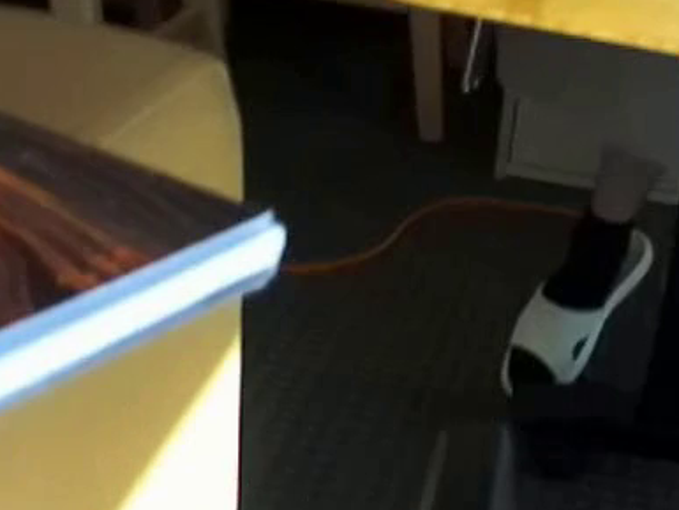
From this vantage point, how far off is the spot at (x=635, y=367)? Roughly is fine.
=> Roughly 148cm
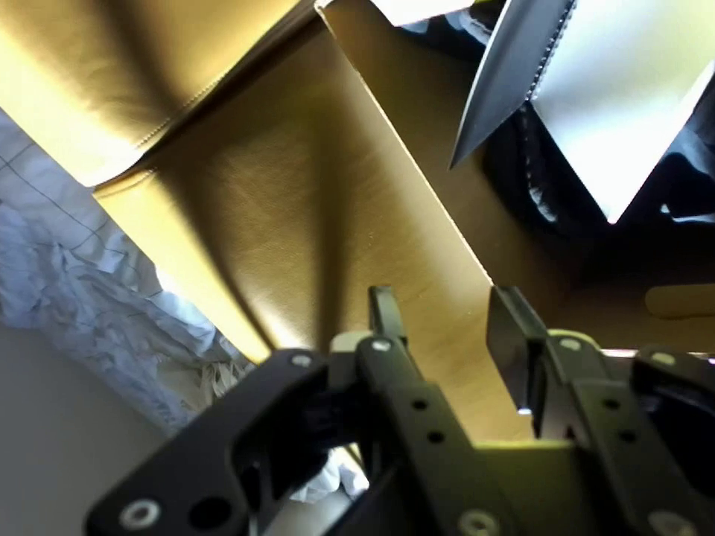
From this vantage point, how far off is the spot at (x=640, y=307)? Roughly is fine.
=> Roughly 50cm
